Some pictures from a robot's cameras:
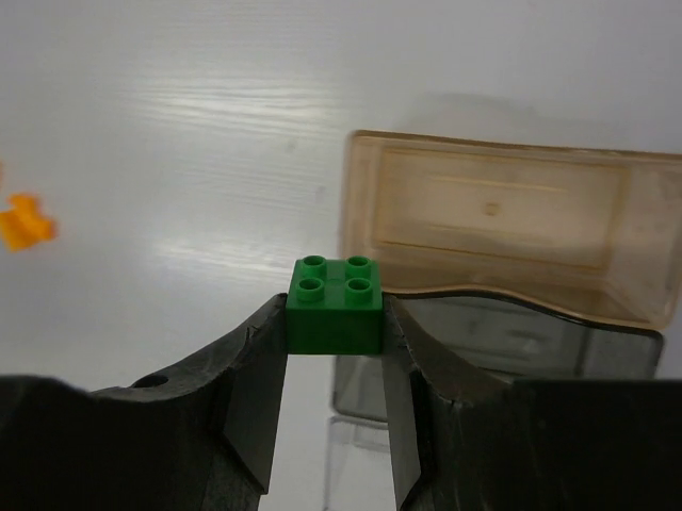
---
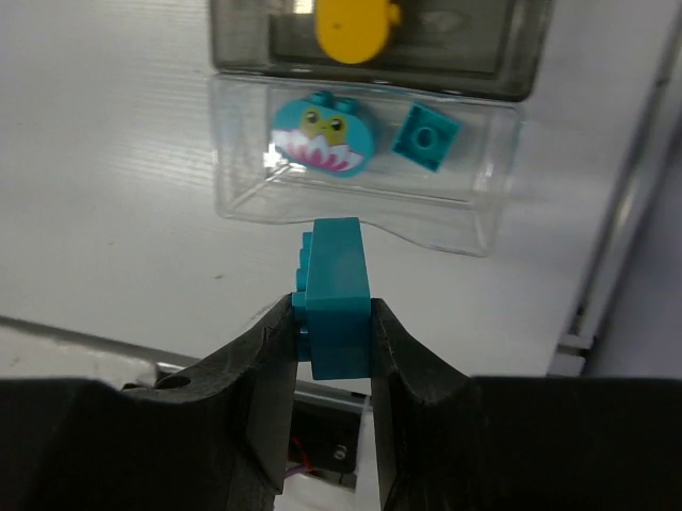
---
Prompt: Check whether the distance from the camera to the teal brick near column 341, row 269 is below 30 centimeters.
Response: Yep

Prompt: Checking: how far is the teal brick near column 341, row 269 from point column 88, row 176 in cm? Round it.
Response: ~30 centimeters

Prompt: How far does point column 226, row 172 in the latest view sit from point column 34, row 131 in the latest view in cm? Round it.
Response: ~17 centimeters

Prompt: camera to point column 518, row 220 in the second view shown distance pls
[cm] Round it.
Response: ~28 centimeters

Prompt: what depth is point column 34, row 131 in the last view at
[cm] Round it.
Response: ~33 centimeters

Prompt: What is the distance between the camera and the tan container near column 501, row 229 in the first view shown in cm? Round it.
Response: ~26 centimeters

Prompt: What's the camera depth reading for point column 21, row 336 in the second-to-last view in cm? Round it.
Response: ~37 centimeters

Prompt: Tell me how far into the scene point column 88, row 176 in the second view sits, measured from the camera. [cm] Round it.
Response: ~34 centimeters

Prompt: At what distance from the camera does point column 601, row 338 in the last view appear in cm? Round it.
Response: ~31 centimeters

